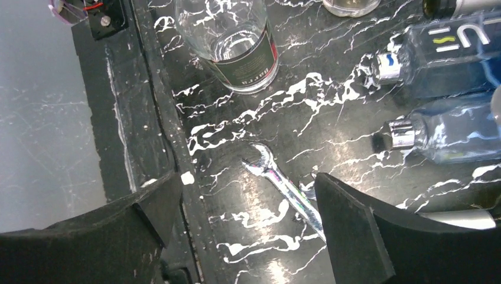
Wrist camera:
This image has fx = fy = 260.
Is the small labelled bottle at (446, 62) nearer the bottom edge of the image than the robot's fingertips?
No.

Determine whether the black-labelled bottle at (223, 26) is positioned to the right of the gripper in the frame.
No

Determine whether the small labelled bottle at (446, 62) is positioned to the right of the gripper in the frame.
Yes

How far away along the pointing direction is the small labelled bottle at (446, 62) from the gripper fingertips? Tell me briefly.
Still 13.7 centimeters.

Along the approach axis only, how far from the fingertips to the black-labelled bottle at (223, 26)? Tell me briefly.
Still 16.1 centimeters.

